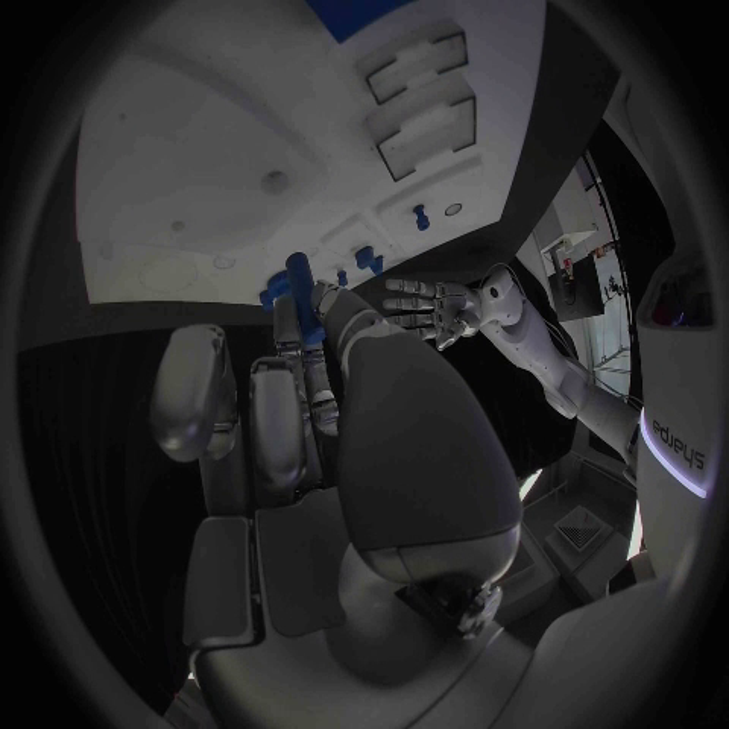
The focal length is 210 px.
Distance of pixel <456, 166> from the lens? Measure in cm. The depth is 14.1 cm.
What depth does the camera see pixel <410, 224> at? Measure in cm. 22.2 cm.
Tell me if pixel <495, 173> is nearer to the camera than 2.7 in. no
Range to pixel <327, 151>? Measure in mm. About 111 mm.
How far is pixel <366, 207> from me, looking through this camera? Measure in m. Maybe 0.180 m.
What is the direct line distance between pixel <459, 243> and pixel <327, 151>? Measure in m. Just about 0.297 m.
